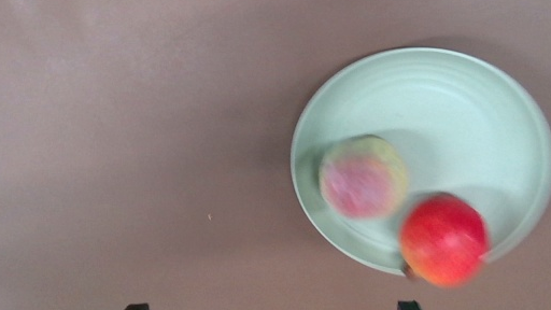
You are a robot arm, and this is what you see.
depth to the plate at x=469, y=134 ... 36.9cm
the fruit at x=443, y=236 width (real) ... 7.4cm
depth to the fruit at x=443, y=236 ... 35.2cm
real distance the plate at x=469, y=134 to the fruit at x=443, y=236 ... 9.4cm
